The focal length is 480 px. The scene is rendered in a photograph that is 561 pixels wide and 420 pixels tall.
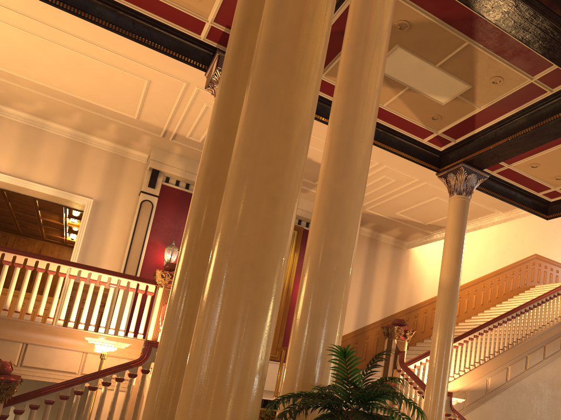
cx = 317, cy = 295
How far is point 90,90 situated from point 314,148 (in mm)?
4145

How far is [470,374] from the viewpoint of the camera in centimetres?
967

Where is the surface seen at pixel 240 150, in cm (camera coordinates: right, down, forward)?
(-36, -65, 215)

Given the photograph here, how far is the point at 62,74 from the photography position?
319 inches

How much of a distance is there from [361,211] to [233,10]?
13.5ft

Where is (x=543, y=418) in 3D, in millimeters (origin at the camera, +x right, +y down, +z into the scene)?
(5101, 2771, 10680)

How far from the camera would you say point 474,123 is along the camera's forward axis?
7.45 meters

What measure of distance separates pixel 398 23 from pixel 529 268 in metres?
12.8

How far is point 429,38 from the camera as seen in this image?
583cm

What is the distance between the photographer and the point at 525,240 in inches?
650

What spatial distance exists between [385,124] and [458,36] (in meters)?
2.17

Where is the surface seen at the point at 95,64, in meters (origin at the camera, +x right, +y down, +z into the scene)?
(-3.62, -3.71, 7.65)

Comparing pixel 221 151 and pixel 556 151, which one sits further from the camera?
pixel 556 151

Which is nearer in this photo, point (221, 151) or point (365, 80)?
point (221, 151)

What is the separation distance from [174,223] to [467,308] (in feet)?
30.3

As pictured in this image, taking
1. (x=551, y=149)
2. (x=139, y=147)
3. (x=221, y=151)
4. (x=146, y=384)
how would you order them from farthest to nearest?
(x=139, y=147) → (x=551, y=149) → (x=146, y=384) → (x=221, y=151)

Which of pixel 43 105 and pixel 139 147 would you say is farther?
pixel 139 147

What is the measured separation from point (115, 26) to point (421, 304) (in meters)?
10.5

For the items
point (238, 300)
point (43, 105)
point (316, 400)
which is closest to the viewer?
point (238, 300)

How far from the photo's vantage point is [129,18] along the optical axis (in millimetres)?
6198

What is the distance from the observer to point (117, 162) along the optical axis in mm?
10512

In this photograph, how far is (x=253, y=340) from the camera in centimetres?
199

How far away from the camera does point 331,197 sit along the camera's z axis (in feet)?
10.7
